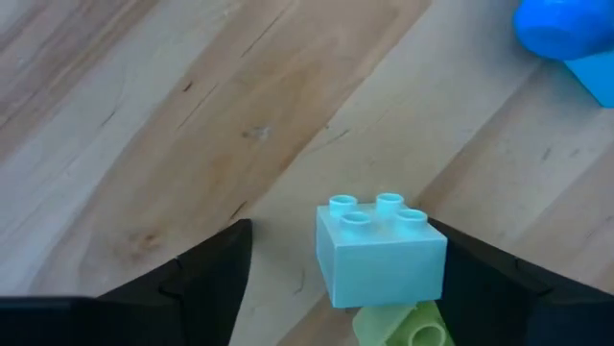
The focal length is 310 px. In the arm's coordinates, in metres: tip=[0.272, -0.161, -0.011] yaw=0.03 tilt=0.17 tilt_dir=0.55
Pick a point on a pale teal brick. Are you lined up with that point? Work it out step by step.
Pale teal brick: at (382, 250)
Spot straight below the gripper: (338, 230)
Error right in the picture ≈ 0.005 m
Error up in the picture ≈ 0.008 m (as if seen from straight overhead; perspective puts the point's pixel below the landing spot)
Picture right, in the arm's axes = (cos(yaw), sin(yaw)) = (cos(0.03), sin(0.03)) = (1.000, 0.030)
Picture up, in the arm's axes = (-sin(yaw), cos(yaw)) = (-0.030, 1.000)
Move = error right × picture right + error up × picture up = 0.005 × (1.000, 0.030) + 0.008 × (-0.030, 1.000) = (0.005, 0.008) m
New position = tip + move = (0.272, -0.161) + (0.005, 0.008) = (0.277, -0.153) m
Length of the move = √(0.005² + 0.008²) = 0.009 m
Lined up (within 0.02 m)? 0.009 < 0.02, so yes
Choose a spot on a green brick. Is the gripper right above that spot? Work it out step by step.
Green brick: at (404, 326)
Spot straight below the gripper: (338, 230)
Error right in the picture ≈ 0.018 m
Error up in the picture ≈ -0.027 m
Picture right, in the arm's axes = (cos(yaw), sin(yaw)) = (cos(0.03), sin(0.03)) = (1.000, 0.030)
Picture up, in the arm's axes = (-sin(yaw), cos(yaw)) = (-0.030, 1.000)
Move = error right × picture right + error up × picture up = 0.018 × (1.000, 0.030) + (-0.027) × (-0.030, 1.000) = (0.019, -0.026) m
New position = tip + move = (0.272, -0.161) + (0.019, -0.026) = (0.291, -0.187) m
Length of the move = √(0.019² + (-0.026)²) = 0.032 m
Lined up (within 0.02 m)? 0.032 ≥ 0.02, so no
